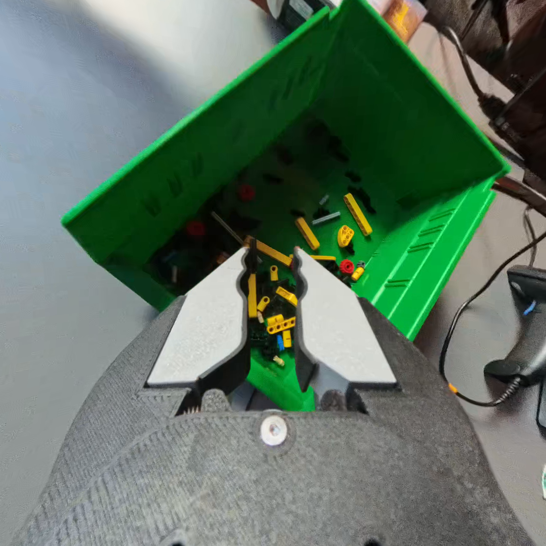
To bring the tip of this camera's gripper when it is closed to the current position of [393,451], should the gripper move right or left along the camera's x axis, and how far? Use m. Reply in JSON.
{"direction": "right", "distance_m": 0.025}

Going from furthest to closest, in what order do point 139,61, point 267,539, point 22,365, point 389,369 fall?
point 139,61 > point 22,365 > point 389,369 > point 267,539

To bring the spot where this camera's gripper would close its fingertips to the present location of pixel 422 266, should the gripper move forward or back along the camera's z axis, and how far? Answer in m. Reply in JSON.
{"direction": "forward", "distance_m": 0.052}

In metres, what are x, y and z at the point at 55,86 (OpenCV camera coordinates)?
(-0.207, -0.178, 0.218)

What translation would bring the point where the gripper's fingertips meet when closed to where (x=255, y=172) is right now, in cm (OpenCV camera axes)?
(-2.0, -9.9, 10.4)

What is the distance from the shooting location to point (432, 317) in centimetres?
29.8

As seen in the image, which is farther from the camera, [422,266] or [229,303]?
[422,266]

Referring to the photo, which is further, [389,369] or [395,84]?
[395,84]

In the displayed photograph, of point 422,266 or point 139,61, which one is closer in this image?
point 422,266

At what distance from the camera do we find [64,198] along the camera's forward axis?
21.0 cm

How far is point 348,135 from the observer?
0.281 m

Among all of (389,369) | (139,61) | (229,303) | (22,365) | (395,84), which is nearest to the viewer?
(389,369)

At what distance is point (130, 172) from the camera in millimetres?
131

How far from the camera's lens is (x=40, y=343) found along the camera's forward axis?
19.3 centimetres

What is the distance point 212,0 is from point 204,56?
0.076 metres

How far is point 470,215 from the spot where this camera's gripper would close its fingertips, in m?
0.187

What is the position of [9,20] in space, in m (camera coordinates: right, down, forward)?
(-0.247, -0.237, 0.215)

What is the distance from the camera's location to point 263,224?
9.93 inches

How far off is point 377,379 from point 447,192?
283 millimetres

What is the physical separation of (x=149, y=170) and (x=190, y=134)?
1.42 inches

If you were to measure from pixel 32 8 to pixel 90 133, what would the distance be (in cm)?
13.2

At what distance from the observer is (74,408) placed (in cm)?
19.4

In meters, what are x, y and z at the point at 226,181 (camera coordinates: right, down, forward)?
(-0.048, -0.096, 0.239)

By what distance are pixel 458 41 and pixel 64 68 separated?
0.520 meters

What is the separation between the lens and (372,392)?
62 mm

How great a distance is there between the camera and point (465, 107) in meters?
0.357

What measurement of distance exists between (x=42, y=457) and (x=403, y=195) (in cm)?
44.6
